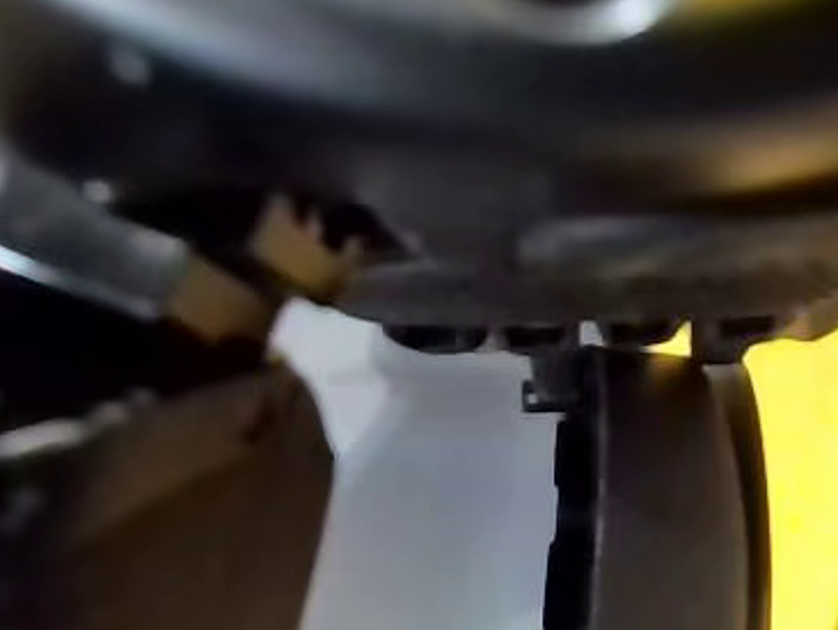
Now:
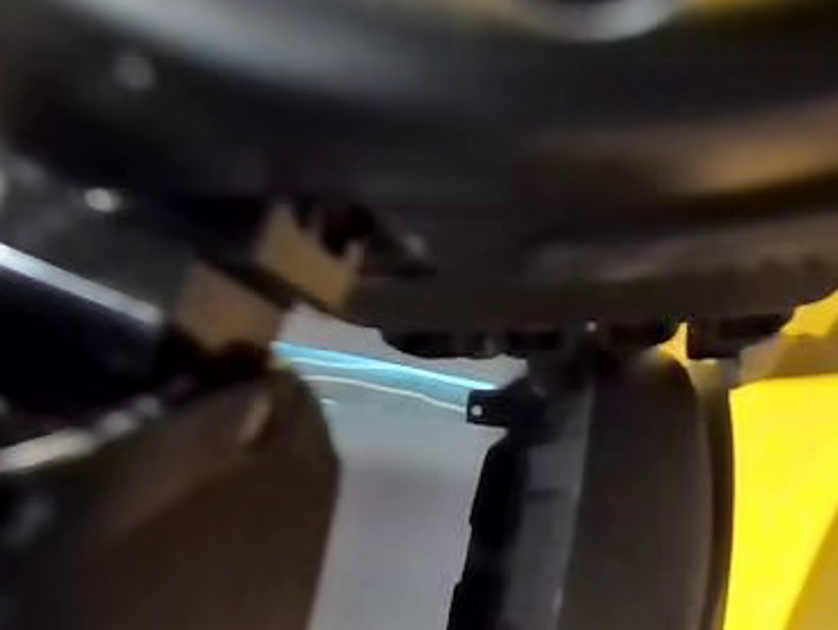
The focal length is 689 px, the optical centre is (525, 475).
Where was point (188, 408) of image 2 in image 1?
on the gripper
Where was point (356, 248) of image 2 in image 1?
on the gripper
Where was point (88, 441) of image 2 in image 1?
on the gripper
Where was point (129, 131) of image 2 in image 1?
on the gripper
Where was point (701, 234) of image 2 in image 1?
on the gripper
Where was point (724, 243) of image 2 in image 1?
on the gripper
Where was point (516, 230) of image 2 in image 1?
on the gripper
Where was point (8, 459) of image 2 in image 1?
on the gripper
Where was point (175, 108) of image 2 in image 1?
on the gripper
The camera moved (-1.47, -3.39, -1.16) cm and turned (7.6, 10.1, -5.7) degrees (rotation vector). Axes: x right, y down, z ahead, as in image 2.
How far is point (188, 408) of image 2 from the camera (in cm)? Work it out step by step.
Match in image 1: it moves with the camera, so can't triangulate
Estimated depth ≈ 5.0 cm
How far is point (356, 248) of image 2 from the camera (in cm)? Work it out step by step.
Match in image 1: it moves with the camera, so can't triangulate
Estimated depth ≈ 5.9 cm
